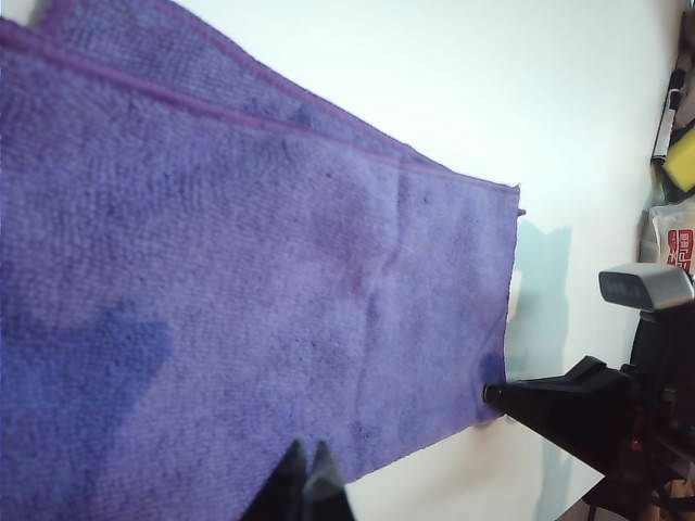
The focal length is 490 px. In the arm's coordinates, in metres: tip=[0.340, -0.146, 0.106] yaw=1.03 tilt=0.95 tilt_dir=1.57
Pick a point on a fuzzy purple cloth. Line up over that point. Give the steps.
Fuzzy purple cloth: at (235, 282)
Going straight down, the gripper lands at: (157, 391)
Error right in the image ≈ 0.023 m
Error up in the image ≈ 0.027 m
Image right, in the arm's axes = (cos(yaw), sin(yaw)) = (cos(1.03), sin(1.03)) = (0.515, 0.857)
Image up, in the arm's axes = (-sin(yaw), cos(yaw)) = (-0.857, 0.515)
Move = error right × image right + error up × image up = 0.023 × (0.515, 0.857) + 0.027 × (-0.857, 0.515) = (-0.011, 0.034) m
Target = tip + move = (0.340, -0.146) + (-0.011, 0.034) = (0.329, -0.112) m
Length of the move = √((-0.011)² + 0.034²) = 0.036 m
Lined up before moving (within 0.02 m)? 0.036 ≥ 0.02, so no
